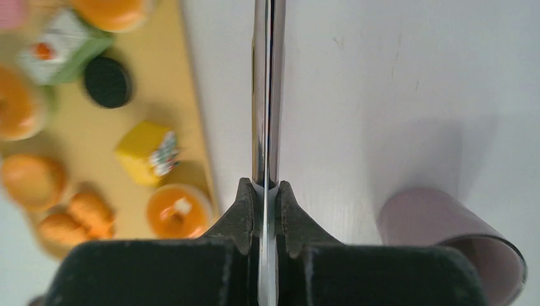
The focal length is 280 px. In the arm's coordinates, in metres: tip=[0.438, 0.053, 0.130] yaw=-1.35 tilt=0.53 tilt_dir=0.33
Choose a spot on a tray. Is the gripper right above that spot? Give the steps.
Tray: pixel (86, 127)
Where the gripper would land: (277, 126)
Error right in the image ≈ -0.192 m
Error up in the image ≈ -0.004 m
Image right, in the arm's axes = (cos(yaw), sin(yaw)) = (cos(-1.35), sin(-1.35)) = (0.219, -0.976)
Image up, in the arm's axes = (-sin(yaw), cos(yaw)) = (0.976, 0.219)
Move = error right · image right + error up · image up = -0.192 · (0.219, -0.976) + (-0.004) · (0.976, 0.219) = (-0.046, 0.187) m
Target = tip + move = (0.438, 0.053) + (-0.046, 0.187) = (0.392, 0.240) m
Distance to move = √((-0.046)² + 0.187²) = 0.193 m
Lined up (within 0.02 m)? 0.193 ≥ 0.02, so no
